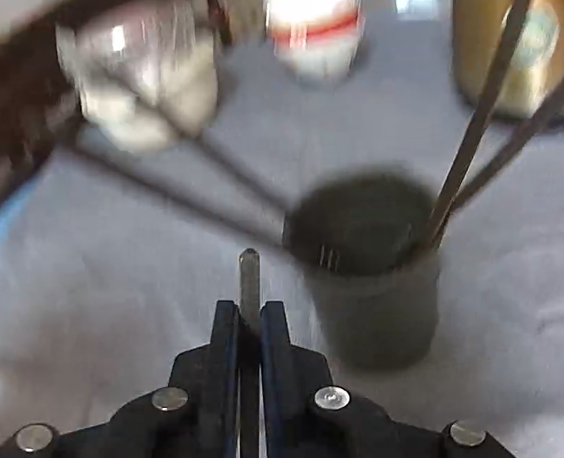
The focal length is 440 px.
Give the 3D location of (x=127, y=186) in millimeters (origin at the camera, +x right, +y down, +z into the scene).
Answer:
(-175, -48, 477)

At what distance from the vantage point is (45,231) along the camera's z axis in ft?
1.509

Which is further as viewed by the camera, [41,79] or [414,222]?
[41,79]

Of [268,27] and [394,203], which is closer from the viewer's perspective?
[394,203]

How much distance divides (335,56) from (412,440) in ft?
1.577

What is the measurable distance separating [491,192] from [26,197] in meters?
0.554

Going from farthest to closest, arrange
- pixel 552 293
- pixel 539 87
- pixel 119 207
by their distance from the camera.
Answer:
pixel 119 207 → pixel 539 87 → pixel 552 293

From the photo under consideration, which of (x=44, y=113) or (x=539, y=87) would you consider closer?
(x=539, y=87)

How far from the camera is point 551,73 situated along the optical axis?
317 millimetres

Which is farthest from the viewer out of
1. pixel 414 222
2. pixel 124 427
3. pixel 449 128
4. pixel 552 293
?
pixel 449 128

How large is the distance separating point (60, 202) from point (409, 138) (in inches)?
16.15

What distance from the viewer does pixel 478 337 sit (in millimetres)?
251

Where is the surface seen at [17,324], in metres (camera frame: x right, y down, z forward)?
(-0.251, 0.097, 0.362)

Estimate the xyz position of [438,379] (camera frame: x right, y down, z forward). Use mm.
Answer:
(94, 90, 240)

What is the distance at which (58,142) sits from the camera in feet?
2.125

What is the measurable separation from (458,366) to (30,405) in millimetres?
314

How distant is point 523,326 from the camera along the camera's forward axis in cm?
24.4

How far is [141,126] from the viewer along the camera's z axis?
0.486m

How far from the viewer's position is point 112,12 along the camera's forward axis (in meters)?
0.728

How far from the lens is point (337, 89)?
50.1 cm

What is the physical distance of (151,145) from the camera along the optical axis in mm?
515

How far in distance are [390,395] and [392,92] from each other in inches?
13.46

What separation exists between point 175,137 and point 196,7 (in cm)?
122.2
